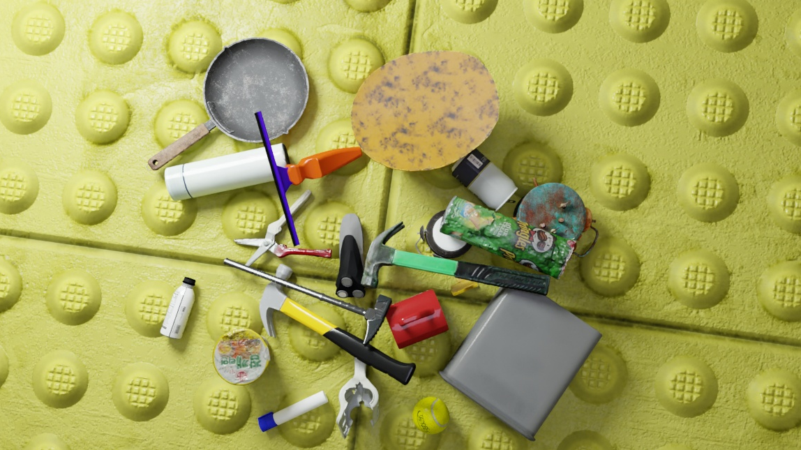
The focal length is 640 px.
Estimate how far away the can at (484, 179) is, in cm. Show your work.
Edges: (460, 158), (508, 200)
Physical size across the line of sight ~ 11.7 cm
Apparent size = sqrt((508 - 460)**2 + (200 - 158)**2) = 64 px
Distance = focal length * physical size / apparent size = 640 * 11.7 / 64 = 117.0 cm
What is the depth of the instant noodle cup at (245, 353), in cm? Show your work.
Edges: (212, 357), (271, 357)
Physical size across the line of sight ~ 10.6 cm
Apparent size = 271 - 212 = 59 px
Distance = focal length * physical size / apparent size = 640 * 10.6 / 59 = 115.0 cm
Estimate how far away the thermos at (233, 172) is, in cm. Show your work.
Edges: (165, 185), (287, 159)
Physical size across the line of sight ~ 23.6 cm
Apparent size = sqrt((287 - 165)**2 + (185 - 159)**2) = 125 px
Distance = focal length * physical size / apparent size = 640 * 23.6 / 125 = 120.8 cm
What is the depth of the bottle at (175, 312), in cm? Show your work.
Edges: (190, 278), (170, 338)
Physical size across the line of sight ~ 12.0 cm
Apparent size = sqrt((190 - 170)**2 + (338 - 278)**2) = 63 px
Distance = focal length * physical size / apparent size = 640 * 12.0 / 63 = 121.9 cm
